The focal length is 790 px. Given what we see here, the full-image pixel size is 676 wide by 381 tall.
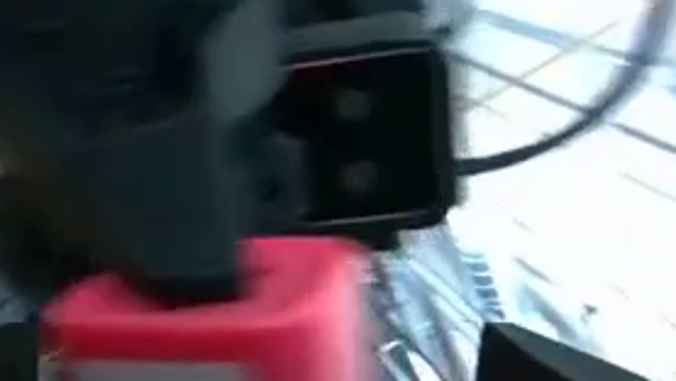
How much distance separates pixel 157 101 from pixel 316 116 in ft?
0.260

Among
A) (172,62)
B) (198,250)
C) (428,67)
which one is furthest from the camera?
(428,67)

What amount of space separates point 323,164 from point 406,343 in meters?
5.150

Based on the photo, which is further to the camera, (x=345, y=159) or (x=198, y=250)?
(x=345, y=159)

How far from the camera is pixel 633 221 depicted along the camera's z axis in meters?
4.160

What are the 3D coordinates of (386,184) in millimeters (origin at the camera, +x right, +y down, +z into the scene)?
(10, -1, 191)

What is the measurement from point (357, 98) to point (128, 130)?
91 mm

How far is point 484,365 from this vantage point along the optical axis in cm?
10.9

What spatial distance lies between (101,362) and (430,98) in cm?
12.2

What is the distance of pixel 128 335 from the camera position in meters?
0.081

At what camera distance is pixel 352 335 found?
9.0cm

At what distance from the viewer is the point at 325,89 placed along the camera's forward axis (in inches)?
7.27

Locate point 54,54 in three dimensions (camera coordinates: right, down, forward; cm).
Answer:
(-4.5, -2.2, 12.1)

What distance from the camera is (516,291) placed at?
4.864 metres

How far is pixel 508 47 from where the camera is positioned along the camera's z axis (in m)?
4.193

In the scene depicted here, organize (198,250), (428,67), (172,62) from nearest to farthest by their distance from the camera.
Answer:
(198,250) < (172,62) < (428,67)

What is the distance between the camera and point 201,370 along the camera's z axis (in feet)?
0.268

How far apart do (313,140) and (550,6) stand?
386.7 cm

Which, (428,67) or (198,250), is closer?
(198,250)

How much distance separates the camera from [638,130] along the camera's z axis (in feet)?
12.612

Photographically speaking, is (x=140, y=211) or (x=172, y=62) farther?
(x=172, y=62)

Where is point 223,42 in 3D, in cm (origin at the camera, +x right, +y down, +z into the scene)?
(-1.8, -2.3, 12.2)
